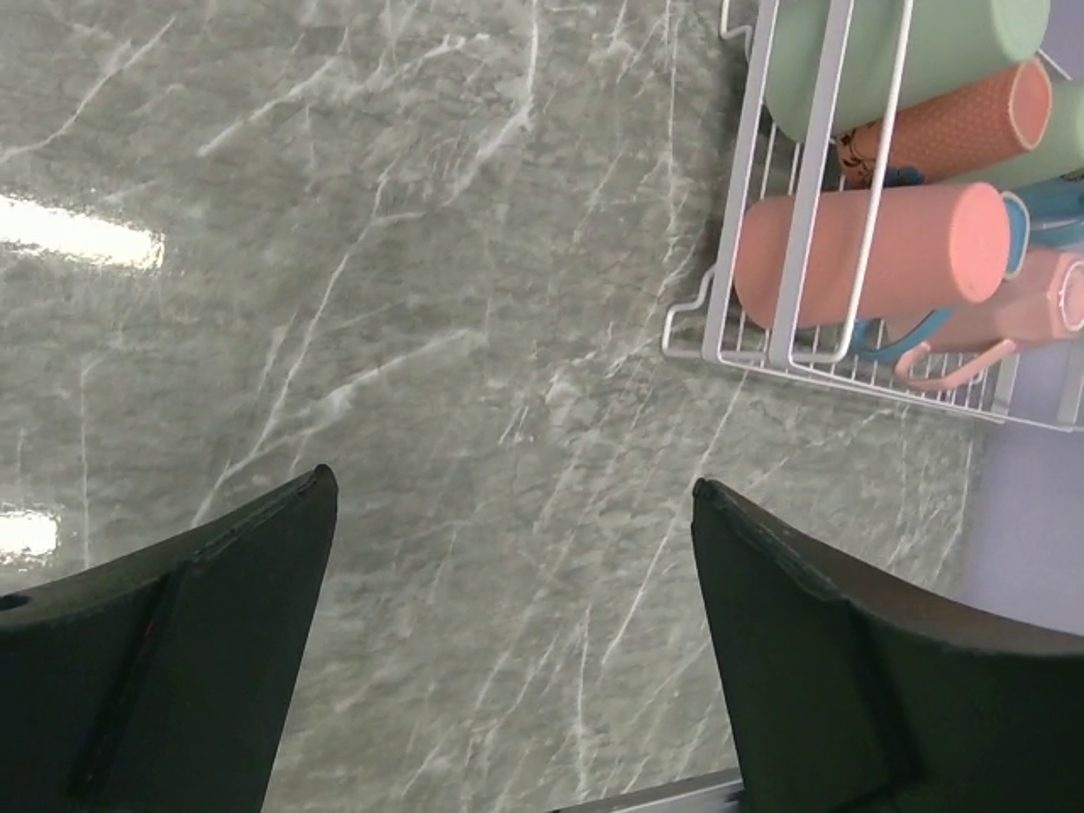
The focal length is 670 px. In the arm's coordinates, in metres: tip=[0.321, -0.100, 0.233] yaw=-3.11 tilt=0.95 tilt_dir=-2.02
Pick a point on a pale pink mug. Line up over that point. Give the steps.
Pale pink mug: at (1037, 309)
Spot straight below the gripper: (291, 415)
Gap right in the image ≈ 0.435 m
Gap up in the image ≈ 0.067 m
Image right, in the arm's axes = (cos(yaw), sin(yaw)) = (cos(-3.11), sin(-3.11)) = (-1.000, -0.032)
Image up, in the arm's axes = (-sin(yaw), cos(yaw)) = (0.032, -1.000)
Move = gap right · image right + gap up · image up = 0.435 · (-1.000, -0.032) + 0.067 · (0.032, -1.000) = (-0.433, -0.081) m
Goal = tip + move = (0.321, -0.100) + (-0.433, -0.081) = (-0.112, -0.181) m
Length of the move = √((-0.433)² + (-0.081)²) = 0.441 m
Already lined up (within 0.02 m)? 0.441 ≥ 0.02, so no
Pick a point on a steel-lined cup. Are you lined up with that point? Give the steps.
Steel-lined cup: at (973, 127)
Spot straight below the gripper: (291, 415)
Gap right in the image ≈ 0.367 m
Gap up in the image ≈ 0.174 m
Image right, in the arm's axes = (cos(yaw), sin(yaw)) = (cos(-3.11), sin(-3.11)) = (-1.000, -0.032)
Image up, in the arm's axes = (-sin(yaw), cos(yaw)) = (0.032, -1.000)
Move = gap right · image right + gap up · image up = 0.367 · (-1.000, -0.032) + 0.174 · (0.032, -1.000) = (-0.361, -0.186) m
Goal = tip + move = (0.321, -0.100) + (-0.361, -0.186) = (-0.040, -0.286) m
Length of the move = √((-0.361)² + (-0.186)²) = 0.406 m
Lined up (within 0.02 m)? 0.406 ≥ 0.02, so no
